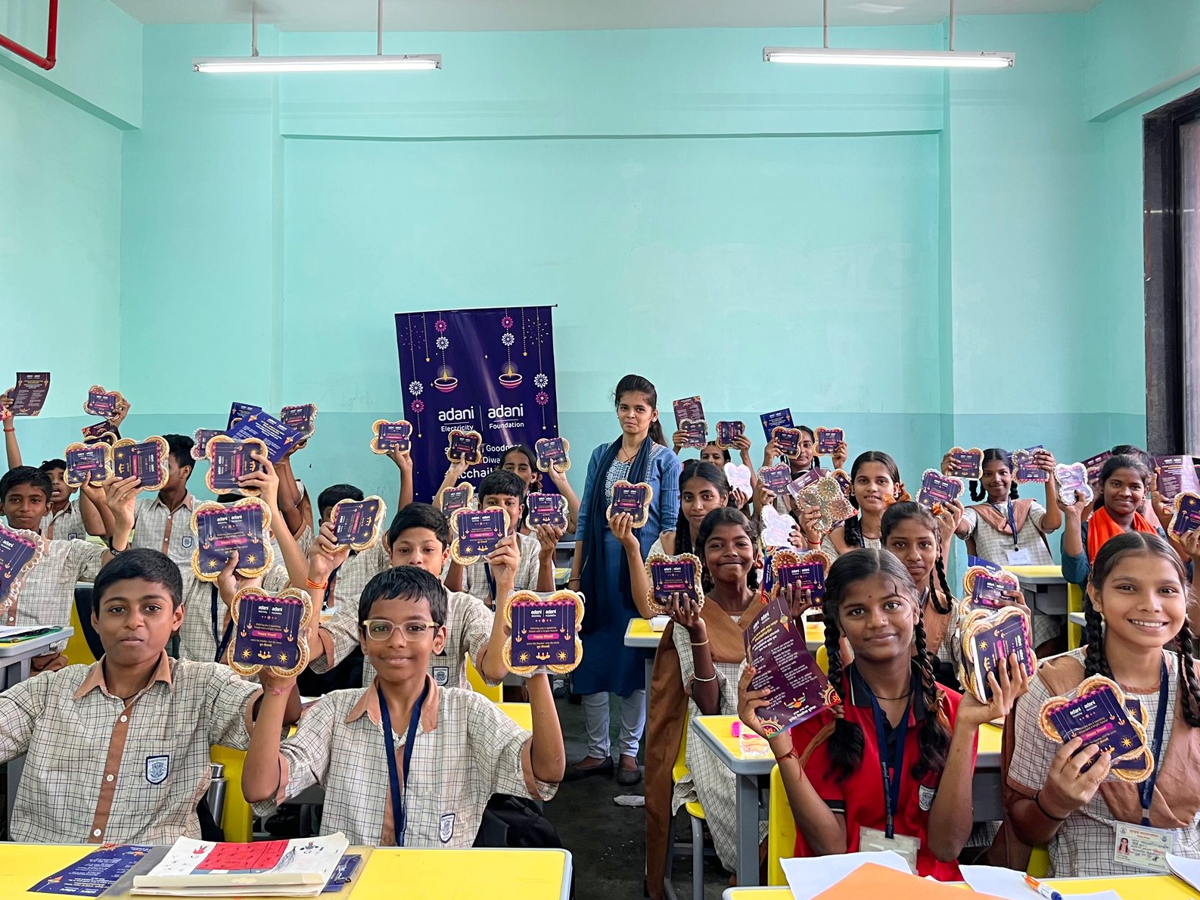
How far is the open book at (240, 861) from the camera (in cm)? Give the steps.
Endpoints: (136, 876), (334, 870)
True size ≈ 31.3 cm
Size in pixels = √((334 - 136)² + (876 - 870)²) = 198 px
Focal length ≈ 950 px
Depth = focal length × true size / size in pixels = 950 × 31.3 / 198 = 150.2 cm
